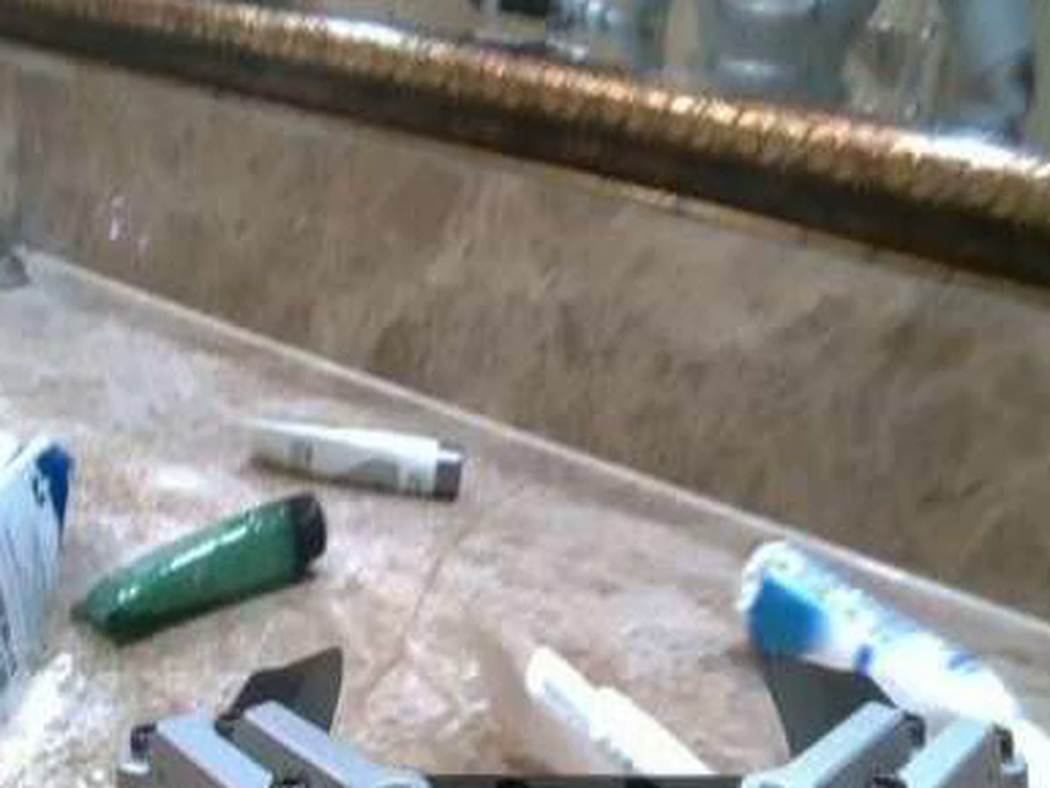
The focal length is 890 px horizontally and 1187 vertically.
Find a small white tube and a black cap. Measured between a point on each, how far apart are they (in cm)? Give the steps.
Small white tube: at (383, 459), depth ≈ 47.5 cm
Black cap: at (304, 508), depth ≈ 38.7 cm
Offset across the image ≈ 2.5 cm
Depth offset = 47.5 - 38.7 = 8.8 cm
Distance = √(offset across the image² + depth offset²) = √(2.5² + 8.8²) = 9.1 cm
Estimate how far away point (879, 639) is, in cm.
35.5
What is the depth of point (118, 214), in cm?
69.2
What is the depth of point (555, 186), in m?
0.55
